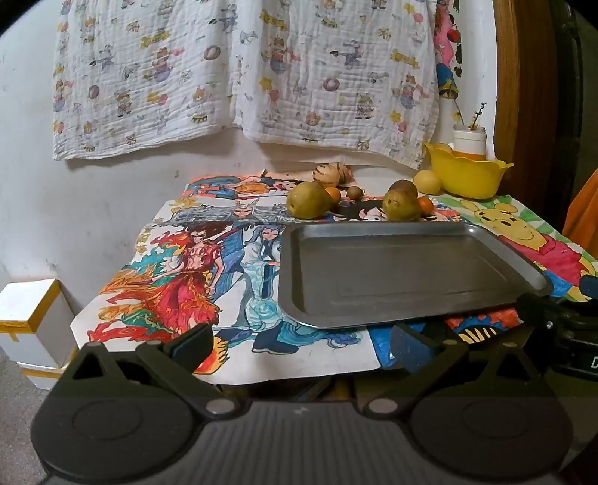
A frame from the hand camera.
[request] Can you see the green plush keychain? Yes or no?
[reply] no
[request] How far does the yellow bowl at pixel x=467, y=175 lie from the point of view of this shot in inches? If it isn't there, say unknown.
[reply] around 19.1 inches
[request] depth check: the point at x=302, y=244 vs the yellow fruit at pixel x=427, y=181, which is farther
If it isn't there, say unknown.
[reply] the yellow fruit at pixel x=427, y=181
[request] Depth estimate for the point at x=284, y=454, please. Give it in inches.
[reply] around 1.7 inches
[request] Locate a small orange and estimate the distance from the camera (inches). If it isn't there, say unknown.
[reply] x=332, y=194, 17.7 inches
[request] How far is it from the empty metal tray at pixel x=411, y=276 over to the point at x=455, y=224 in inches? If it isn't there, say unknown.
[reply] around 6.3 inches
